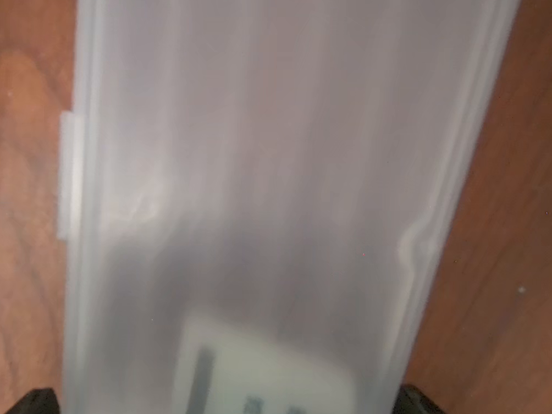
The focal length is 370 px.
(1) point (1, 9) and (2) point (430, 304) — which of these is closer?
(1) point (1, 9)

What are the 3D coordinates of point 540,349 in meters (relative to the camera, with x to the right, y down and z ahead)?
(0.065, 0.033, 0.103)

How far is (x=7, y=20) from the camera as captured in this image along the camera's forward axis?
0.074 meters

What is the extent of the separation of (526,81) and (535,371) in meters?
0.068

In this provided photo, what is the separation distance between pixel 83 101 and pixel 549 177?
106 millimetres

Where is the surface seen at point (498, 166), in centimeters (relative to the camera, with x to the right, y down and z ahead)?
(4.9, -0.9, 9.0)

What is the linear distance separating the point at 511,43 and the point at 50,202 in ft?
0.355

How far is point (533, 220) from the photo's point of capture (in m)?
0.094

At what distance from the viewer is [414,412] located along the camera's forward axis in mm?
93

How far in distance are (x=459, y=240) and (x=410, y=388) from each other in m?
0.037

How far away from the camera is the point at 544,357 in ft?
0.339

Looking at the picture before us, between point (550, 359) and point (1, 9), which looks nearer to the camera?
point (1, 9)

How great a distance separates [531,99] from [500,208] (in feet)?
0.075

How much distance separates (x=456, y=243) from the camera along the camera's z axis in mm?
94

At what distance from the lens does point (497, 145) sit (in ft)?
0.293

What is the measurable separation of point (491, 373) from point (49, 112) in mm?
125

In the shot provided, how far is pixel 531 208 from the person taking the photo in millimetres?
93

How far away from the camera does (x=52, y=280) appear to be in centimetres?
8.9

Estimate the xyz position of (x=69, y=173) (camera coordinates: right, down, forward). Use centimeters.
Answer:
(-4.9, -0.7, 8.3)

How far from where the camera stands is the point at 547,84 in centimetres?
8.7

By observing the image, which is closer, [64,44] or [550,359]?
[64,44]
